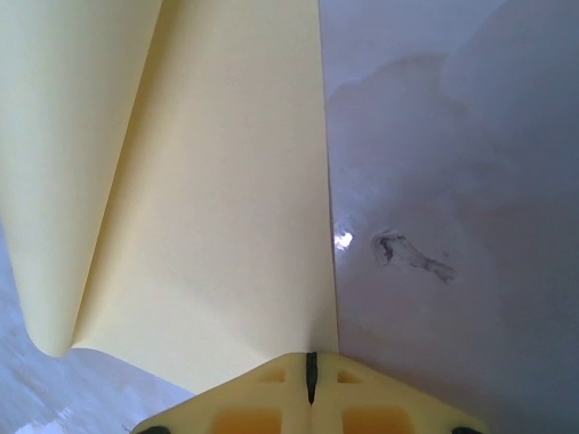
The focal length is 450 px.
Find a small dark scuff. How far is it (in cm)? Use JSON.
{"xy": [391, 246], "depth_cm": 7.4}
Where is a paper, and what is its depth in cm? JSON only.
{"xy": [204, 282], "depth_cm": 10.3}
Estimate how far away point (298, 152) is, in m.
0.077
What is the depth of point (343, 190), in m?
0.075
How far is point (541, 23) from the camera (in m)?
0.053
